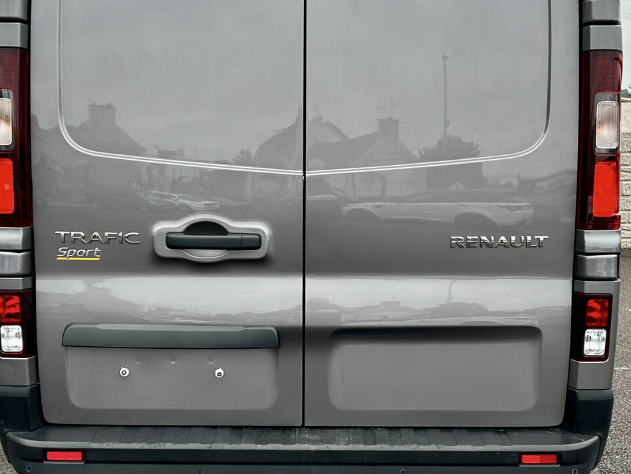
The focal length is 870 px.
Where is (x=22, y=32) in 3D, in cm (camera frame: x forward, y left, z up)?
(282, 95, 66)

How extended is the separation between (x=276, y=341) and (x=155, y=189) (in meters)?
0.64

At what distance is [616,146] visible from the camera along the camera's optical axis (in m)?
2.86

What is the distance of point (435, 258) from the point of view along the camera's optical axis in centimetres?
289

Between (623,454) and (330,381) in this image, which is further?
(623,454)

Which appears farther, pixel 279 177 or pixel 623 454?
pixel 623 454

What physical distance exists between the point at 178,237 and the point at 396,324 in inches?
30.5

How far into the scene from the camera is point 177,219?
9.35 feet

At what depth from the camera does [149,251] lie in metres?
2.87

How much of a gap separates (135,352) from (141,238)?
388 mm

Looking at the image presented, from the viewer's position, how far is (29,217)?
9.41ft

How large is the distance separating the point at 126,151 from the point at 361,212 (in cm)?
80

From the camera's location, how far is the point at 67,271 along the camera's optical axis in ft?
9.47

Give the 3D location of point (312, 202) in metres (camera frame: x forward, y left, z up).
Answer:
(2.87, 0.01, 0.11)

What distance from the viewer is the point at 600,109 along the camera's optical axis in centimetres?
287

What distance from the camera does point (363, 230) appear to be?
288cm

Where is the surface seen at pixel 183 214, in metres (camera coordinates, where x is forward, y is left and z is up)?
(2.85, 0.43, 0.07)

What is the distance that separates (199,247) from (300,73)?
66 centimetres

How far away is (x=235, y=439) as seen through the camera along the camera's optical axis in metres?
2.93

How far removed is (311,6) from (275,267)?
2.84ft
